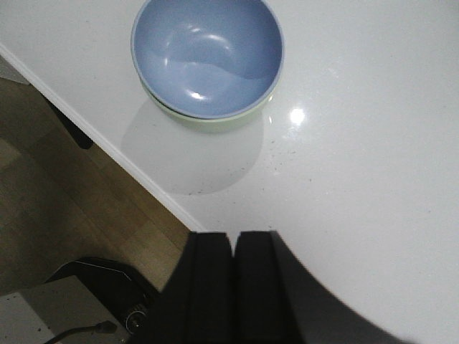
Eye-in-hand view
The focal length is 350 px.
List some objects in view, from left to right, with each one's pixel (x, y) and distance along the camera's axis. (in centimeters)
1. blue bowl: [210, 59]; 37.1 cm
2. light green bowl: [223, 124]; 31.2 cm

